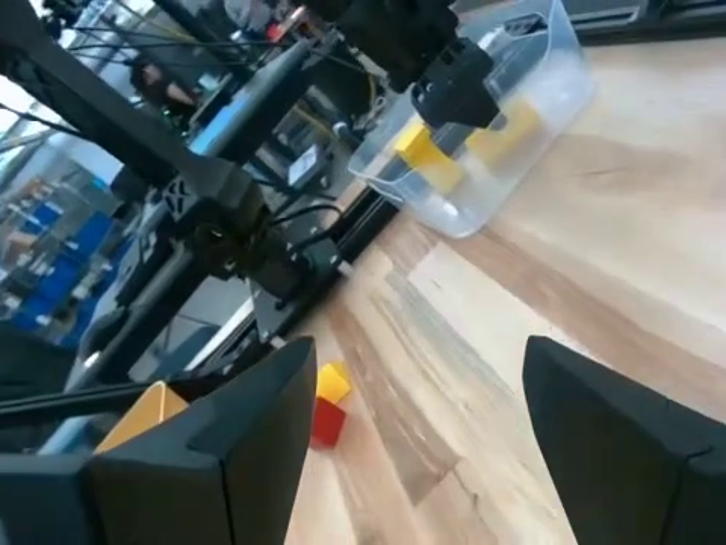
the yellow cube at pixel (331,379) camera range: 40.3 cm.
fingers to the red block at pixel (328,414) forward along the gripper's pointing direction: 21.7 cm.
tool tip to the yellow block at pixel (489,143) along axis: 30.9 cm.
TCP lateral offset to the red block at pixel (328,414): Left by 4.9 cm.
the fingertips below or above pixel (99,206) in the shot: Below.
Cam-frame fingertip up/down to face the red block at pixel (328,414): Down.
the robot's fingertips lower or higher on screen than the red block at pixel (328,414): Higher.
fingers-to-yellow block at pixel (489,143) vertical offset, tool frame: Up by 1.8 cm.
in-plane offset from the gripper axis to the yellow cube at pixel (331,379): Left by 5.0 cm / down by 16.5 cm.
